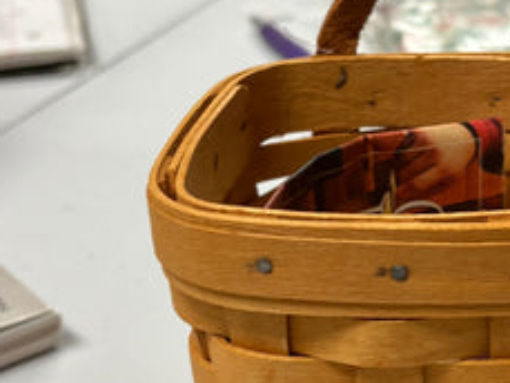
Which of the item inside basket at (404, 172) and the woven wicker basket at (417, 310) is at the front, depth-wise? Answer in JSON.

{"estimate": "woven wicker basket"}

Need depth of the basket rim at (428, 221) from the camera. (in mm) Answer in JSON.

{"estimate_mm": 351}

